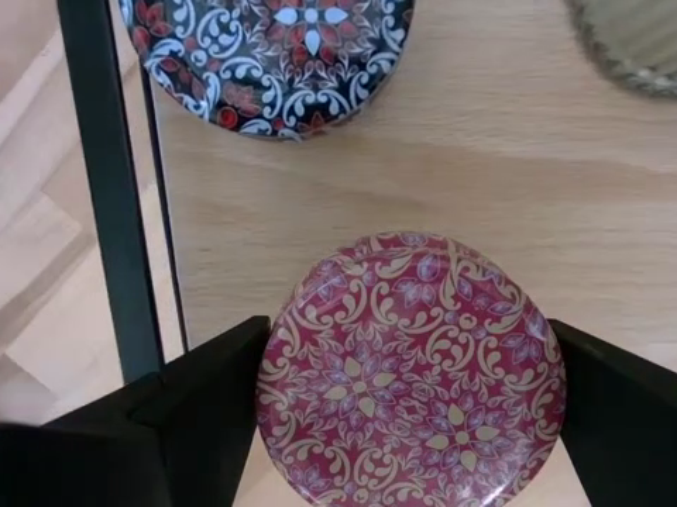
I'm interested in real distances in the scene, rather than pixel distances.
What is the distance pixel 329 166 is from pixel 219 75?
0.049 metres

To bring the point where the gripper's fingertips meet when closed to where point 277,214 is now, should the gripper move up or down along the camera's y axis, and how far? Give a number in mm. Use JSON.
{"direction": "up", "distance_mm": 32}

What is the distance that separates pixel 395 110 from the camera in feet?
0.437

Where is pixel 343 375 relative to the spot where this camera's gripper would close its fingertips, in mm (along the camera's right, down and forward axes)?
(-14, 3, -24)

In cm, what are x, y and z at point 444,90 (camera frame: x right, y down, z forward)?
(3.1, -4.8, 13.2)

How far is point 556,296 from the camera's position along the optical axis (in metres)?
0.146

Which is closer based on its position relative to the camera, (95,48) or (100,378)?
(95,48)

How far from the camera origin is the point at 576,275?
14.5 cm

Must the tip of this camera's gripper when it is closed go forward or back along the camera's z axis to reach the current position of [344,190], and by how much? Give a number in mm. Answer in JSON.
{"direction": "forward", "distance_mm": 30}

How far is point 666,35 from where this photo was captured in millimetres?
124

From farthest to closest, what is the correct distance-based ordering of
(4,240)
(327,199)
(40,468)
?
(4,240)
(327,199)
(40,468)

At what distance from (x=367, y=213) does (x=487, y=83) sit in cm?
5.2

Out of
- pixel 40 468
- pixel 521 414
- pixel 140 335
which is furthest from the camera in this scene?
pixel 140 335

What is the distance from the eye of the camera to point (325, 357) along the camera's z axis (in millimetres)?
84

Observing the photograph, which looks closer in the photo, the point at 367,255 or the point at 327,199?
the point at 367,255

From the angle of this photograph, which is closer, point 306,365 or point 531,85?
point 306,365

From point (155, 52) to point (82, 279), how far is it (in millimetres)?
250

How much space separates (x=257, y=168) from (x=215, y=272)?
35 mm

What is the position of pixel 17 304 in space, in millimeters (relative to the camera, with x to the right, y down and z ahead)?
(-209, 34, 304)

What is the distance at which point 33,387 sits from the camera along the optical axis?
31.7 cm

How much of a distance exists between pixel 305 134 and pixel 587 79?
0.297 feet

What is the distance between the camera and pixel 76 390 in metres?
0.316

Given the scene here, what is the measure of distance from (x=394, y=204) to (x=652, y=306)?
9.4cm

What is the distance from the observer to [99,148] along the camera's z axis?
0.341 ft

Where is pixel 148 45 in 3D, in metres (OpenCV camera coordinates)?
(-0.038, -0.042, 0.093)

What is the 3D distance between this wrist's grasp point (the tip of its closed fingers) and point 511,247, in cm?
5.7

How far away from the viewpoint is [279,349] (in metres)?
0.085
